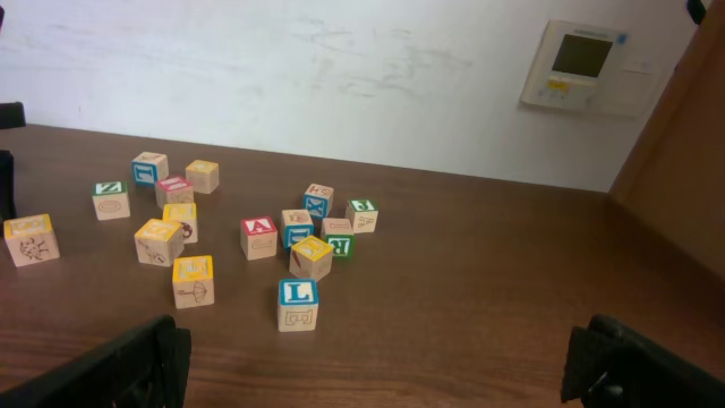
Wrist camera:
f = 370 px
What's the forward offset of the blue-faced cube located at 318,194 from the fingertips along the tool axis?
13.5 in
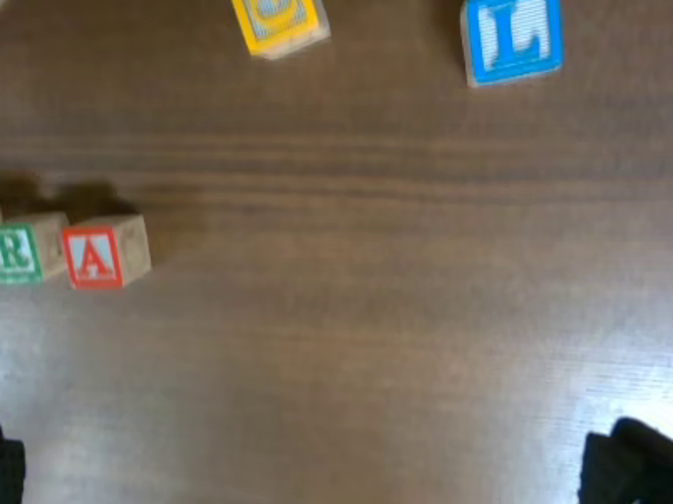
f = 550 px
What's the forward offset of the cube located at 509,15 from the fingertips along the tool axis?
5.6 in
